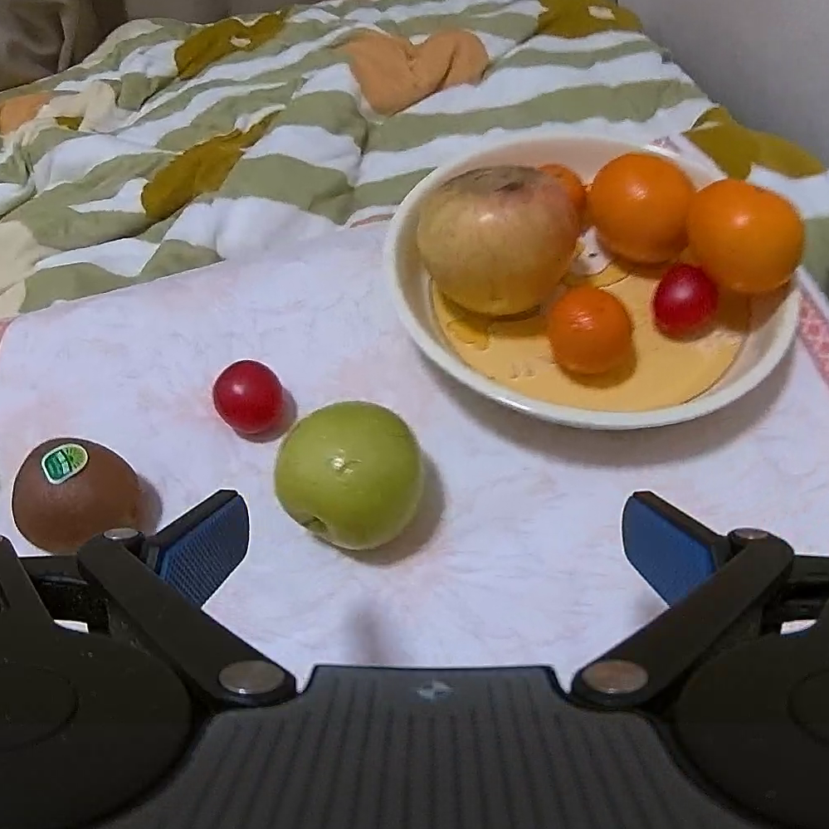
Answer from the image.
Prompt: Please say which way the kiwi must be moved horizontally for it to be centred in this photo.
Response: Right

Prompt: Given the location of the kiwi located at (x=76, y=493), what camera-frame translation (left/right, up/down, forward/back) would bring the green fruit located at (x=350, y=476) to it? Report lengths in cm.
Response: Left: 11.4 centimeters, down: 1.5 centimeters and forward: 1.0 centimeters

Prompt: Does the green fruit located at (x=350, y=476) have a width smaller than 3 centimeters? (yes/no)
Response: No

